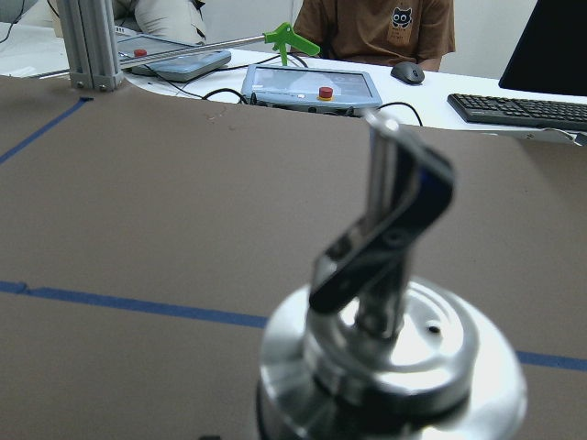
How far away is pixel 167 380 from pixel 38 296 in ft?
0.396

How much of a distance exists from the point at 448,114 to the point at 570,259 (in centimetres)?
63.8

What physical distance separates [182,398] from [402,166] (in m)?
0.194

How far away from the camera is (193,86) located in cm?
96.3

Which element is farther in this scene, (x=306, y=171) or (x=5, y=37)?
(x=5, y=37)

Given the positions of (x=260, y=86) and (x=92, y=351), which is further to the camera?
(x=260, y=86)

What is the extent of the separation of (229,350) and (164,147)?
29.9cm

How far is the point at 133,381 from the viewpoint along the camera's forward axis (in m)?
0.253

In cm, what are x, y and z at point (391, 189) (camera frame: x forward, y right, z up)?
(14.0, 3.2, 1.0)

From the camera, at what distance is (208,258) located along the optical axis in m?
0.349

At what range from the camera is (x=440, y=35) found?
4.589 feet

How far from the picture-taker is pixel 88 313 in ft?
0.958

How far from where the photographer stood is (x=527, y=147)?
0.593 m

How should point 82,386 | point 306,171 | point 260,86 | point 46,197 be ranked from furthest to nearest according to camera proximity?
point 260,86
point 306,171
point 46,197
point 82,386

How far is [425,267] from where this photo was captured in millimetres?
364

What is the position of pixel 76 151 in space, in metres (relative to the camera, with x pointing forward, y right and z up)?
(0.471, -0.242, 0.074)

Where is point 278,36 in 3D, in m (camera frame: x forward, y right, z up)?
(1.041, -0.040, 0.448)

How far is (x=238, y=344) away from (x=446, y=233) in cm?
23.4

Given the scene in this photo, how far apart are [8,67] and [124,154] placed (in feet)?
2.372

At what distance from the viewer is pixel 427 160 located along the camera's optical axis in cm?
13.1

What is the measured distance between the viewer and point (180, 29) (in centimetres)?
134.3

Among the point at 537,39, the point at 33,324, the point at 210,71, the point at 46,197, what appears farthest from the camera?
the point at 210,71

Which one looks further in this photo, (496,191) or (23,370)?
(496,191)
